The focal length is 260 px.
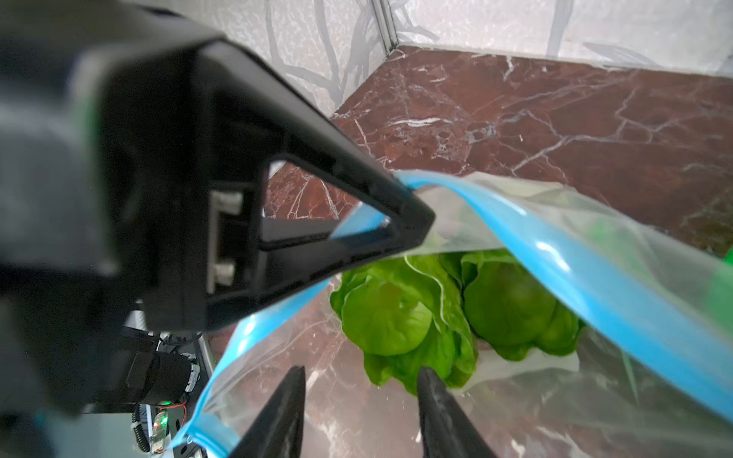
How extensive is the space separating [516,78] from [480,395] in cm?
45.6

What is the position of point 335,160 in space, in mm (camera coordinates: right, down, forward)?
(-6, -16, 64)

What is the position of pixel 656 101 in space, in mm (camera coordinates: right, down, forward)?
(375, -152, 322)

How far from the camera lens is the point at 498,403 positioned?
247mm

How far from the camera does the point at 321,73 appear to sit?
24.85 inches

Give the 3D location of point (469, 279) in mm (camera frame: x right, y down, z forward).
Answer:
(88, 35, 203)

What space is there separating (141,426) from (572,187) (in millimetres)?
678

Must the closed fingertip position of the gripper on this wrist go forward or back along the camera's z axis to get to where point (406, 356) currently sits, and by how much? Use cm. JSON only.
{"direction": "forward", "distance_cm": 10.1}

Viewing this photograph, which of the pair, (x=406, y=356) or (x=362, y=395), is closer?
(x=406, y=356)

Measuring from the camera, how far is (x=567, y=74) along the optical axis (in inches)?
15.61

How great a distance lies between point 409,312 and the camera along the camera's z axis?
0.198 meters

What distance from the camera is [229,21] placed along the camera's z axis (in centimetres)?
48.5

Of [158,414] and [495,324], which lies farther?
[158,414]

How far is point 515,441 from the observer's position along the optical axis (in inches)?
9.09

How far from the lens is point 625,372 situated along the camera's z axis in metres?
0.224

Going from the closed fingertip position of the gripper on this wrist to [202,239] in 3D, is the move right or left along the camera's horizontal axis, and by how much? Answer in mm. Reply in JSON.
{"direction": "left", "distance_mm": 33}

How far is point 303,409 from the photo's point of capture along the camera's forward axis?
0.310ft

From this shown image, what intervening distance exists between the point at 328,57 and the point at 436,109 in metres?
0.320

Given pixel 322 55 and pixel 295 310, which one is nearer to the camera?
pixel 295 310

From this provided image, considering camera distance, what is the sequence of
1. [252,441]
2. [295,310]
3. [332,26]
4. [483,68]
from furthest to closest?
[332,26], [483,68], [295,310], [252,441]

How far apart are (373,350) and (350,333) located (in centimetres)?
2.1

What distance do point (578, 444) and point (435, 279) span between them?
19.8 centimetres

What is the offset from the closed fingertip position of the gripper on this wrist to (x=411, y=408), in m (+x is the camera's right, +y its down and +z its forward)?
(0.056, 0.125, 0.178)

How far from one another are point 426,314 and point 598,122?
1.177 ft

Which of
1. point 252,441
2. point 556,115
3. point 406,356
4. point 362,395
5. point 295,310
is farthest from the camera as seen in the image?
point 556,115

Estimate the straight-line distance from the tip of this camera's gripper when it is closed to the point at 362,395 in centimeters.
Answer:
24.0

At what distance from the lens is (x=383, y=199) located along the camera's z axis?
8.1cm
